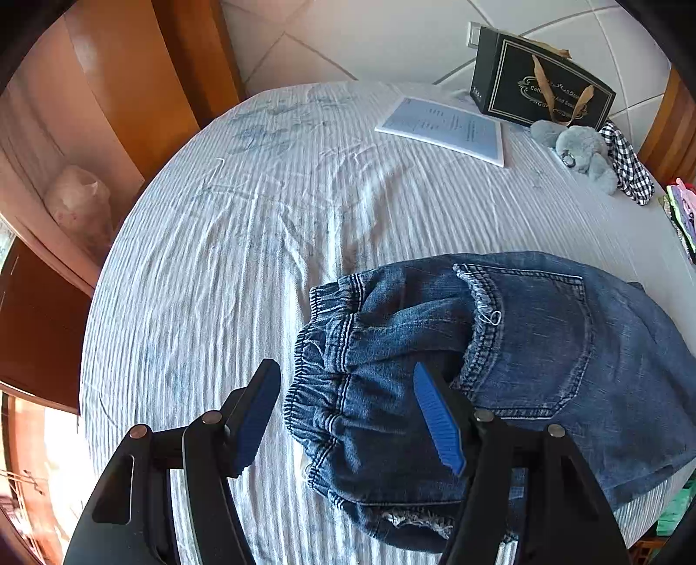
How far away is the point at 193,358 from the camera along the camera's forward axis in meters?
0.205

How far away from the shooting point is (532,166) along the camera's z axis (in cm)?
29.4

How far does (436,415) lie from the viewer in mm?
84

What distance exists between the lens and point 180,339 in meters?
0.214

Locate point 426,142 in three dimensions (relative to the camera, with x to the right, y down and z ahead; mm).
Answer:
(112, -212, 315)

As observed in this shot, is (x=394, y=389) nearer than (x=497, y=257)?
Yes

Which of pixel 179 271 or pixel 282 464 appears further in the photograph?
pixel 179 271

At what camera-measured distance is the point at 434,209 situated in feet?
0.846

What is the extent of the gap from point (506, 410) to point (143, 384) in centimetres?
30.9

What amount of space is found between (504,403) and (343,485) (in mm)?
114

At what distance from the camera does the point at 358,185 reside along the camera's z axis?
0.917 ft

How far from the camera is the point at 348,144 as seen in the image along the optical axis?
1.045ft

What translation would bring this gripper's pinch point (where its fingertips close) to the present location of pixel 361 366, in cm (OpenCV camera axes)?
(1.0, 0.5, 1.6)

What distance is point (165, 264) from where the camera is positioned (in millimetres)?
253

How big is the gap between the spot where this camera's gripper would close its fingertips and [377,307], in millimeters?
45

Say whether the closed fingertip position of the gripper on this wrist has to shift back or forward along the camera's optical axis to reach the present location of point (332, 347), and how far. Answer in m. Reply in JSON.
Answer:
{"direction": "forward", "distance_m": 0.023}

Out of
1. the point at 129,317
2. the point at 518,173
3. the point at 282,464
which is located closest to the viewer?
the point at 282,464

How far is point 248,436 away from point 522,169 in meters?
0.422

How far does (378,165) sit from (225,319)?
9.48 inches

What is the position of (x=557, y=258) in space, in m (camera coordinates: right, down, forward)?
(0.178, -0.031, 0.171)

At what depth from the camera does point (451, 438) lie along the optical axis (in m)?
0.068

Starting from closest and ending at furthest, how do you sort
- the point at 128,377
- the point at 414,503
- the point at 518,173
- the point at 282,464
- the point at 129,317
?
the point at 414,503
the point at 282,464
the point at 128,377
the point at 129,317
the point at 518,173

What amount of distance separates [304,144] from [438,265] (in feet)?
0.887

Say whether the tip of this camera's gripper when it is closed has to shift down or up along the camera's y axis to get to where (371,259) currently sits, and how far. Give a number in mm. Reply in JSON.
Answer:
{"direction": "up", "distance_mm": 67}

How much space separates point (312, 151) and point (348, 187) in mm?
92

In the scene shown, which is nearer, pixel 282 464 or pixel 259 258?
pixel 282 464

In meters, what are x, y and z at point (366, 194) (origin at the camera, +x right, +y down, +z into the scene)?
(0.023, -0.108, 0.270)
